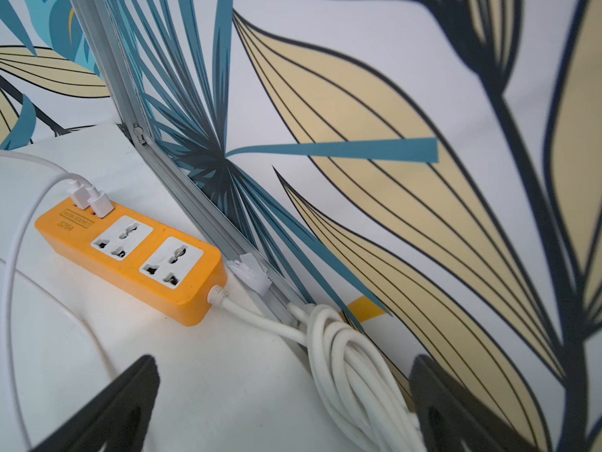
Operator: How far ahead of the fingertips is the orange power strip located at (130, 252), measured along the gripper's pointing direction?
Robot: Around 9.9 cm.
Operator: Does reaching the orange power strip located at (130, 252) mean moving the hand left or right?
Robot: Left.
